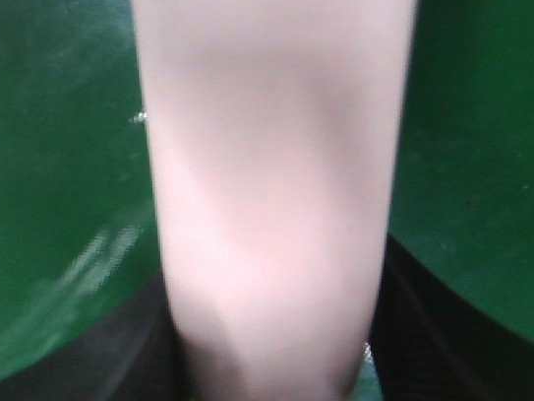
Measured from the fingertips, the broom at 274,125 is 2.2 inches away.
